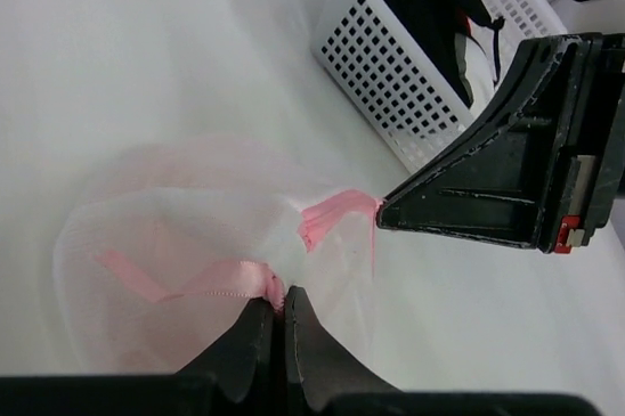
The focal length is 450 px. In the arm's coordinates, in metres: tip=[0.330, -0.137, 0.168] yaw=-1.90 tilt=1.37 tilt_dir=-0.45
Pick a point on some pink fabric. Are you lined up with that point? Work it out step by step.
Pink fabric: at (245, 286)
Where the gripper would land if lowered vertically: (157, 373)
Offset right in the image ≈ -0.014 m (measured parallel to the ground, though from here the point appears right of the landing spot)
Offset up in the image ≈ 0.001 m
Image right, in the arm's axes = (cos(yaw), sin(yaw)) = (cos(-1.90), sin(-1.90)) = (-0.323, -0.946)
Image up, in the arm's axes = (-sin(yaw), cos(yaw)) = (0.946, -0.323)
Move = offset right × image right + offset up × image up = -0.014 × (-0.323, -0.946) + 0.001 × (0.946, -0.323) = (0.005, 0.013) m
Target = tip + move = (0.330, -0.137) + (0.005, 0.013) = (0.335, -0.124) m
Length of the move = √(0.005² + 0.013²) = 0.014 m
Lined up (within 0.02 m)? 0.014 < 0.02, so yes
